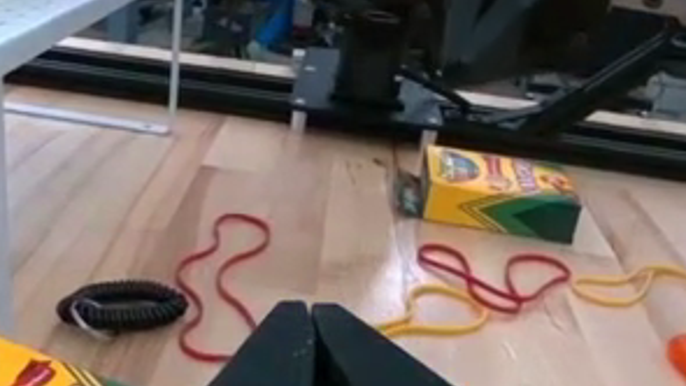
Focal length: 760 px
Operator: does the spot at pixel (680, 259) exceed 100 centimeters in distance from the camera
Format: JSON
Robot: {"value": false}
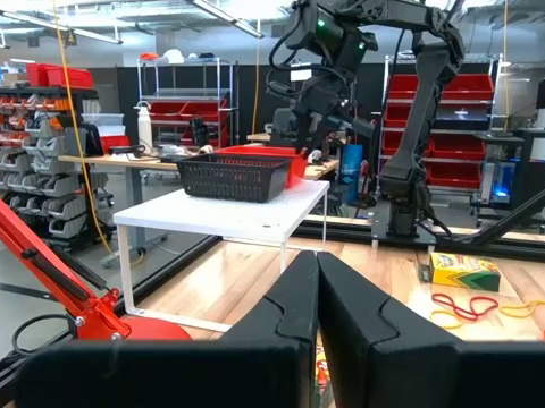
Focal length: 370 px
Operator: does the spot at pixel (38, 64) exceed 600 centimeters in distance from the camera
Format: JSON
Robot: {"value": false}
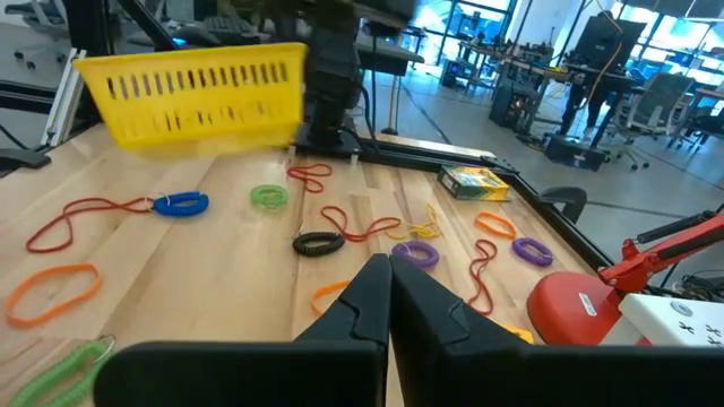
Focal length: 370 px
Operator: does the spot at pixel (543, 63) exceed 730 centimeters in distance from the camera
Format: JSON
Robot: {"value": false}
